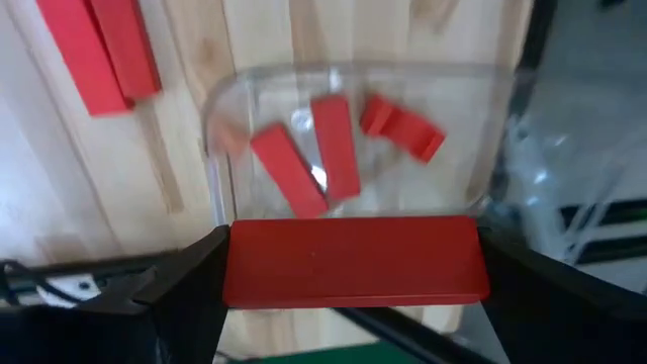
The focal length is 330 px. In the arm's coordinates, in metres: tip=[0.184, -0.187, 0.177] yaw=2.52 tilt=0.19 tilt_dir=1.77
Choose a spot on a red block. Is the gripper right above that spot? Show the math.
Red block: pixel (353, 260)
Where the gripper would land: (356, 242)
Offset right in the image ≈ -0.004 m
Offset up in the image ≈ 0.004 m
Image right, in the arm's axes = (cos(yaw), sin(yaw)) = (cos(2.52), sin(2.52)) = (-0.813, 0.582)
Image up, in the arm's axes = (-sin(yaw), cos(yaw)) = (-0.582, -0.813)
Move = offset right × image right + offset up × image up = -0.004 × (-0.813, 0.582) + 0.004 × (-0.582, -0.813) = (0.001, -0.006) m
Target = tip + move = (0.184, -0.187) + (0.001, -0.006) = (0.185, -0.193) m
Length of the move = √(0.001² + (-0.006)²) = 0.006 m
Lined up (within 0.02 m)? 0.006 < 0.02, so yes
